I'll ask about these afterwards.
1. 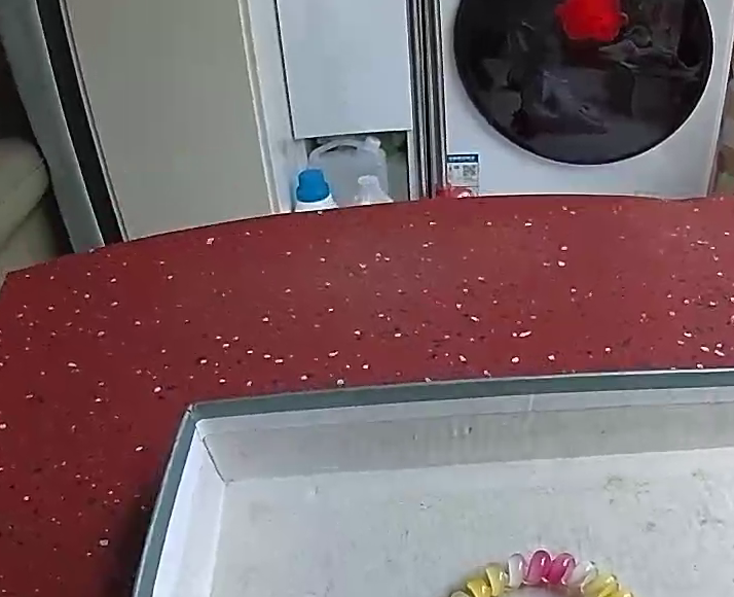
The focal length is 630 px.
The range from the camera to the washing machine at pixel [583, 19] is 1.048 m.
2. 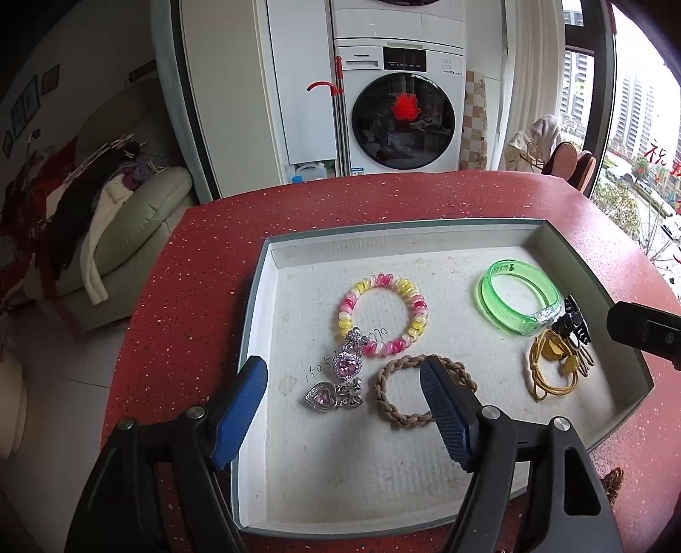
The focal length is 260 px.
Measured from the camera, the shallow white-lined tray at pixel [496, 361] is 0.155 m away.
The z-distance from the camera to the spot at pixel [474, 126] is 1.050 m.
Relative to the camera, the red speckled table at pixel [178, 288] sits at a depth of 0.241 m.
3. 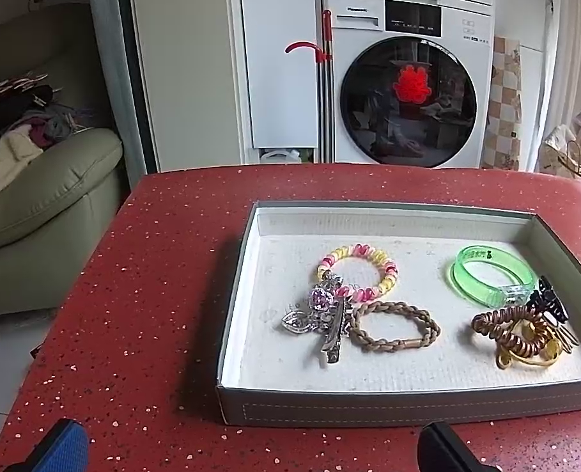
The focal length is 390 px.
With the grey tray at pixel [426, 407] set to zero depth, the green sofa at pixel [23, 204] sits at 0.603 m.
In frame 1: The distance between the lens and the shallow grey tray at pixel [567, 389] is 0.185 m.
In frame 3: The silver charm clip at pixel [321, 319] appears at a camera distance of 0.264 m.
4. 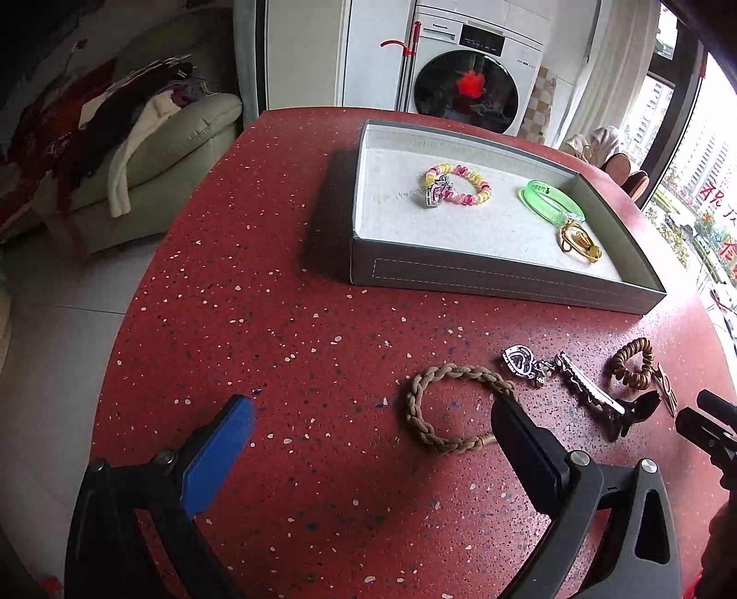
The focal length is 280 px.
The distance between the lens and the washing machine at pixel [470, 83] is 0.886 m.
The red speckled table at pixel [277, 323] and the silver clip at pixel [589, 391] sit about 0.190 m from each other.
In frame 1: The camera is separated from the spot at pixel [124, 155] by 0.931 m.
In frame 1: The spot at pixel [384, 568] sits 0.169 m from the camera.
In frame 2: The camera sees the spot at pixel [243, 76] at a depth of 0.597 m.
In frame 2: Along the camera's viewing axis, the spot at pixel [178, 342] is 0.193 m out.
